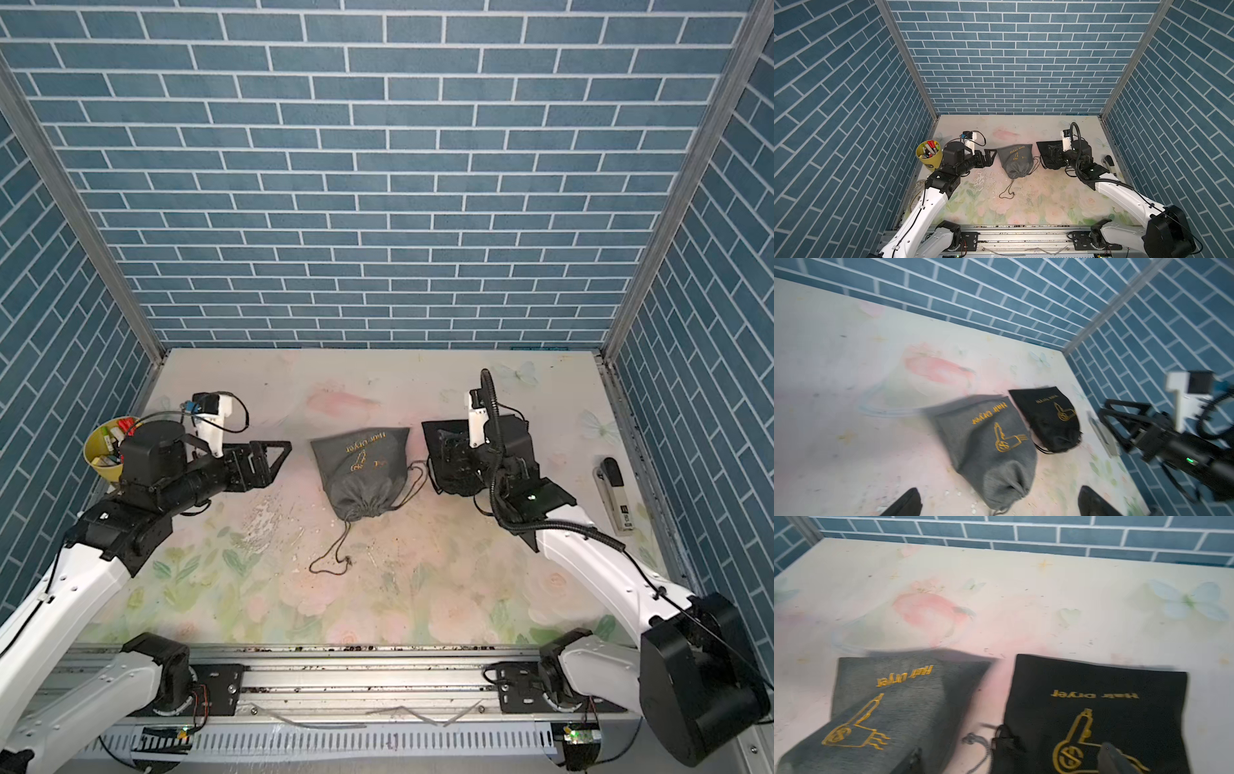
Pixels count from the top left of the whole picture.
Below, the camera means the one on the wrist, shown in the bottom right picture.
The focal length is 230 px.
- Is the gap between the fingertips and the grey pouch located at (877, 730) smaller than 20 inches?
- yep
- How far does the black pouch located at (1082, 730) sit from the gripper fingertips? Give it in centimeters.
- 13.7 centimeters
